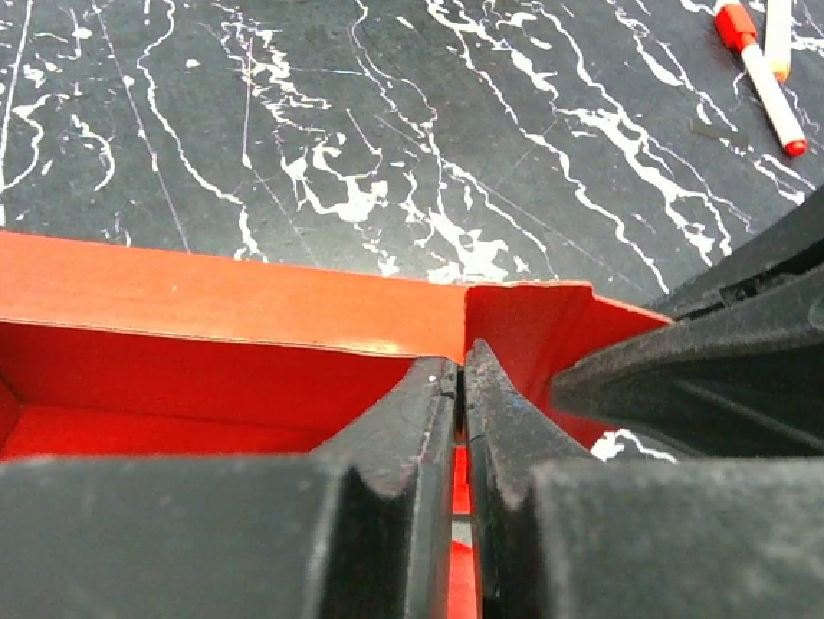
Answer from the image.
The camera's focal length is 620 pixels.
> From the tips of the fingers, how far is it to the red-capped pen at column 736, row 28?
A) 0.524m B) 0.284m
B) 0.284m
